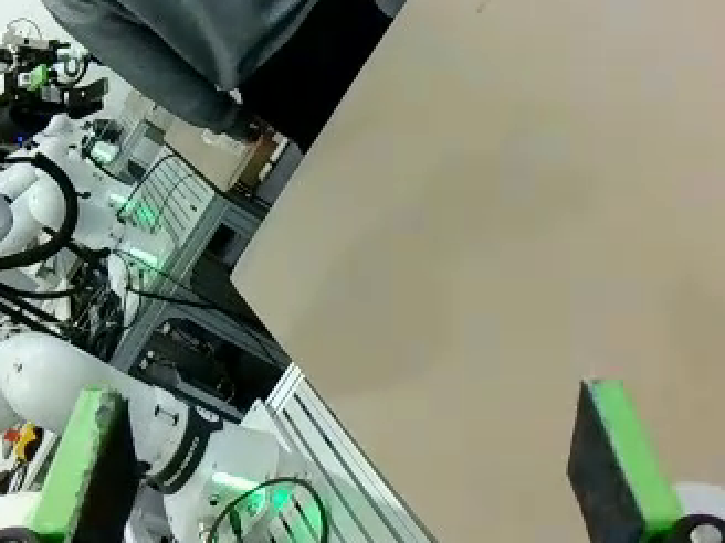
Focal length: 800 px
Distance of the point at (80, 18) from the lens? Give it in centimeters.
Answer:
Around 137.4 cm.
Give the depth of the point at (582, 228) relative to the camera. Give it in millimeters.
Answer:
That's 628 mm.
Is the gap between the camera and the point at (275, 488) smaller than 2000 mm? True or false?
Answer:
true
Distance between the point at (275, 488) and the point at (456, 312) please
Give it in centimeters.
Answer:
Around 45.9 cm.
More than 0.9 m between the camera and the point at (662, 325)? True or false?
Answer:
false
